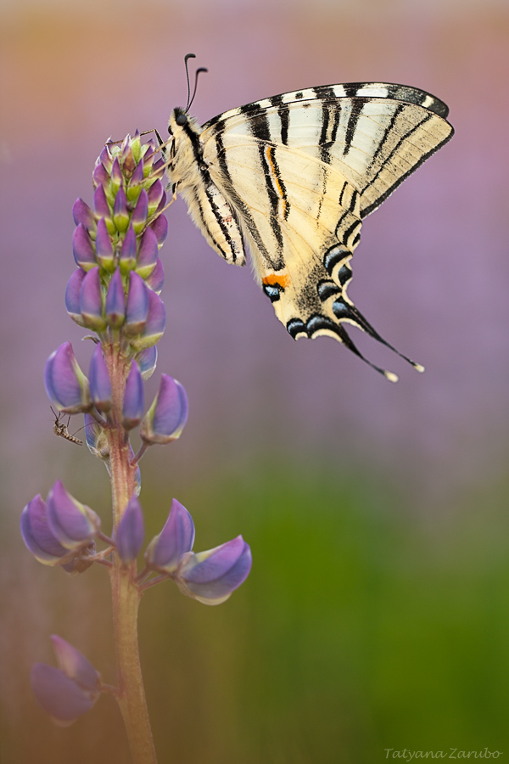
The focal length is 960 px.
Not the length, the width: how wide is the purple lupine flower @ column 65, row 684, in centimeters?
1.3 cm.
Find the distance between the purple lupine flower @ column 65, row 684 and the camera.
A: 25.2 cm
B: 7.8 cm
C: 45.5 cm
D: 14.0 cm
D
